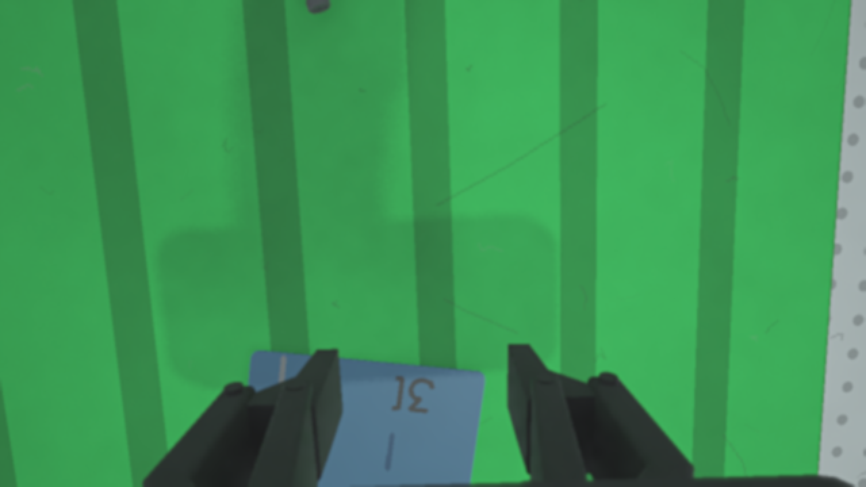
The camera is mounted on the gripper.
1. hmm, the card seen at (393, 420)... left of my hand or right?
left
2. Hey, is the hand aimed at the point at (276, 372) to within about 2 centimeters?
no
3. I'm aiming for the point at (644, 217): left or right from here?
right
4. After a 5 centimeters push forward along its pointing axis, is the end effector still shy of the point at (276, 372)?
no
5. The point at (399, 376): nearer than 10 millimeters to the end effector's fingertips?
no
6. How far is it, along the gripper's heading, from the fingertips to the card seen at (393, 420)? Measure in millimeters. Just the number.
29
